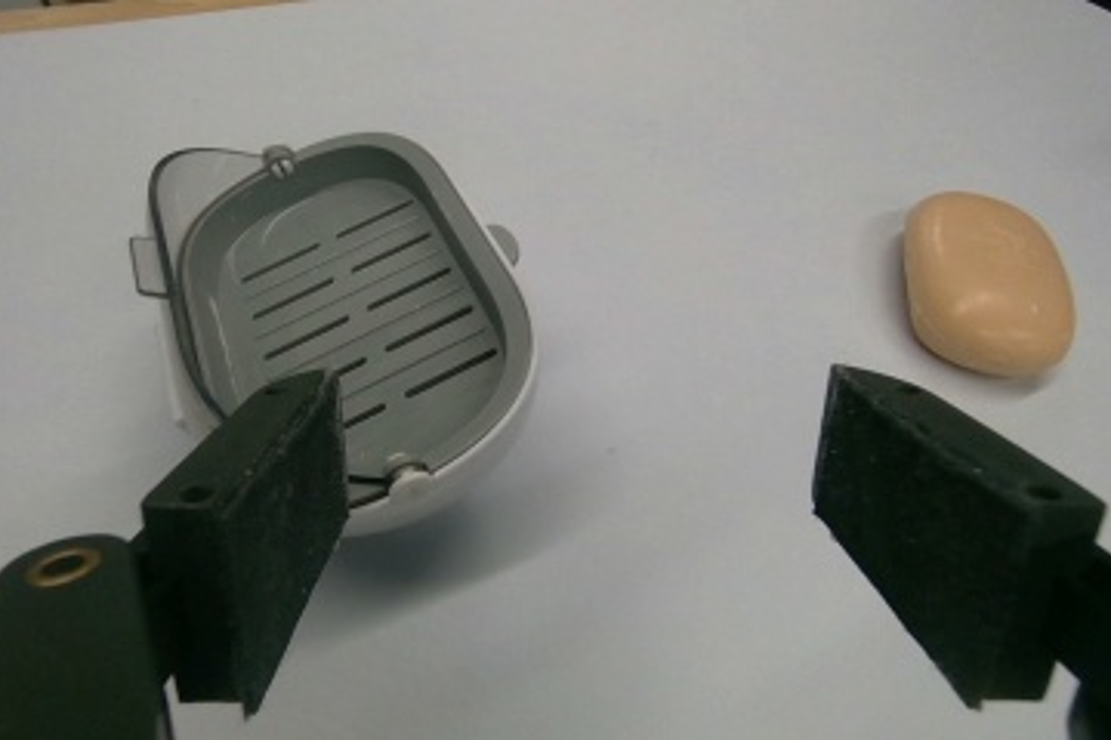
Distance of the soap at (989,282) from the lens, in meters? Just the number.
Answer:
0.233
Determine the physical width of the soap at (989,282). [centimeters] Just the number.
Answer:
5.8
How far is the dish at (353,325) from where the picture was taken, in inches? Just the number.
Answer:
7.2
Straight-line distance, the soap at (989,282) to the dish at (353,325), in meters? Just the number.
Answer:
0.218
